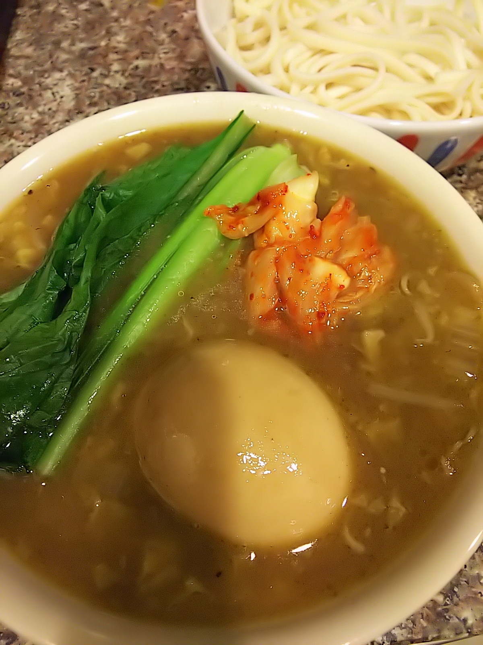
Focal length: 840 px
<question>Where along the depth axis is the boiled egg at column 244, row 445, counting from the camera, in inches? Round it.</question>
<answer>~7 inches</answer>
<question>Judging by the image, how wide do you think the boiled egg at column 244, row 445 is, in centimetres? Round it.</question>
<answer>~4 centimetres</answer>
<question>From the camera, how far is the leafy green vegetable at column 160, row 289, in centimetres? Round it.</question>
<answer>~20 centimetres</answer>
